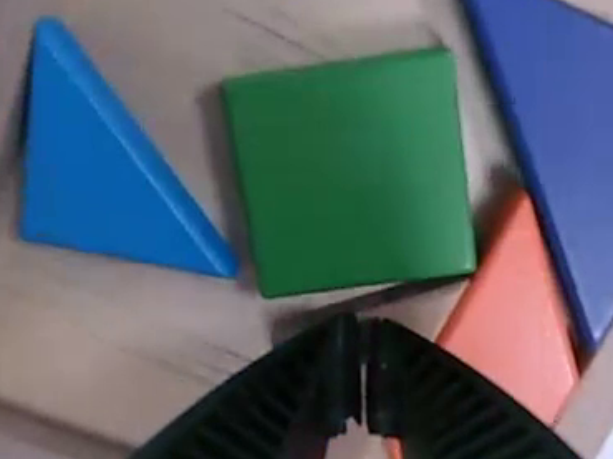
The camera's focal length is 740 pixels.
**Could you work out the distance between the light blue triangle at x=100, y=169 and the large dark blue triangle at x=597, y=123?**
0.075 m

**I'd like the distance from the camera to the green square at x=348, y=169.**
0.113 m

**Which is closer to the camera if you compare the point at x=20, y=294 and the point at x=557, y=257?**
the point at x=557, y=257

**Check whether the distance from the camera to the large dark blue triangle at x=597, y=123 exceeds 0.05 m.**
yes

